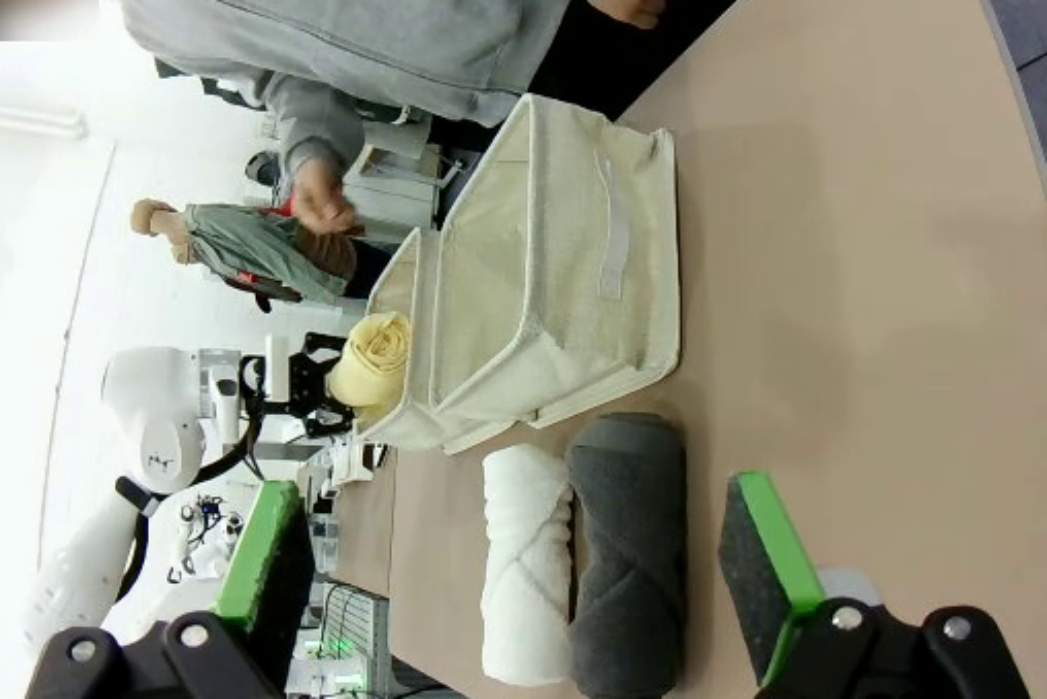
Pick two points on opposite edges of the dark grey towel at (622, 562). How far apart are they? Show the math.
Physical span ≈ 6.8 cm
Endpoints: (587, 563), (684, 562)
Span in pixels = √((684 - 587)² + (563 - 562)²) = 97 px
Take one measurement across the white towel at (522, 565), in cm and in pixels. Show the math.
Physical span ≈ 7.3 cm
Endpoints: (487, 565), (570, 566)
Span in pixels = √((570 - 487)² + (566 - 565)²) = 83 px
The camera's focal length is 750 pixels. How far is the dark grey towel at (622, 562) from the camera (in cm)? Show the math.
Depth = focal length × physical span / span in pixels = 750 × 6.8 / 97 = 52.6 cm
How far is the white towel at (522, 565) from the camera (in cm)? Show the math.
Depth = focal length × physical span / span in pixels = 750 × 7.3 / 83 = 66.0 cm
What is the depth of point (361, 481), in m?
2.49
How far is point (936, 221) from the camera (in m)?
0.36
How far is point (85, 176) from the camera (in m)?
5.58
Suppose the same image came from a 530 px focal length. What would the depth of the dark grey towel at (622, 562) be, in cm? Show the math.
Depth = focal length × physical span / span in pixels = 530 × 6.8 / 97 = 37.2 cm
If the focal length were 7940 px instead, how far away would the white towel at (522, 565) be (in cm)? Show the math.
Depth = focal length × physical span / span in pixels = 7940 × 7.3 / 83 = 698.3 cm
